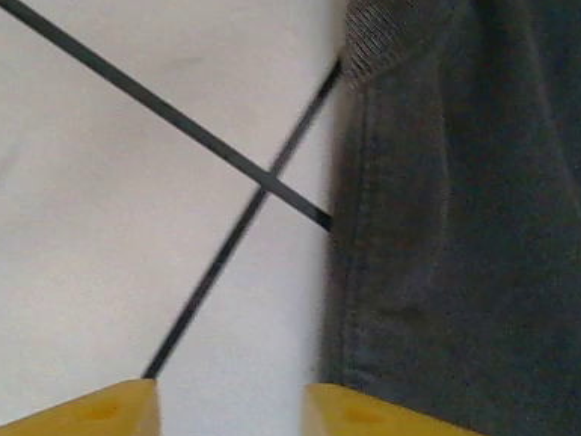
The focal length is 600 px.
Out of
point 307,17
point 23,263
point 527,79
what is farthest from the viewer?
point 527,79

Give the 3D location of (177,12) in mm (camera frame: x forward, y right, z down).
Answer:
(146, -28, -52)

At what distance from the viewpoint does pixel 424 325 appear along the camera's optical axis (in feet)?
0.598

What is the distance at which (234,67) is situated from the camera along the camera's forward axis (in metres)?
0.154

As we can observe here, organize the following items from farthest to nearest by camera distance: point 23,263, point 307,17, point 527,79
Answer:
point 527,79 → point 307,17 → point 23,263

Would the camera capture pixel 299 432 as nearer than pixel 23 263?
No

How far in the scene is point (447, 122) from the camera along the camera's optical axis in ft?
0.592

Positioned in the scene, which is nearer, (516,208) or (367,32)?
(367,32)

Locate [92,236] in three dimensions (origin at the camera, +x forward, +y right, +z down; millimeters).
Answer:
(144, -49, 5)

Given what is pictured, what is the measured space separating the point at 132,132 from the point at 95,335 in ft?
0.171

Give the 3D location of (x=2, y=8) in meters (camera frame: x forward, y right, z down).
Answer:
(0.129, -0.067, -0.049)

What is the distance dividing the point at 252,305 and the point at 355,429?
0.292 feet

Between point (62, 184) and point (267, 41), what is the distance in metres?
0.065

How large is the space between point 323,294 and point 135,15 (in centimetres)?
9.1

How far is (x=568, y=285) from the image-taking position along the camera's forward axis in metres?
0.200

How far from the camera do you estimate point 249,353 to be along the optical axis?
0.165 meters

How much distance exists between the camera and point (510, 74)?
7.37 inches

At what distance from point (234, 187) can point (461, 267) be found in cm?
7.6

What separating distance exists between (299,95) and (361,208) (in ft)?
0.117

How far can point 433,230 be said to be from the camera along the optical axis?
17.7 cm

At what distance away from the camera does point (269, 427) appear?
17.0 centimetres

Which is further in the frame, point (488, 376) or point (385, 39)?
point (488, 376)

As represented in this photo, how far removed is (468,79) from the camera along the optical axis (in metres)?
0.182
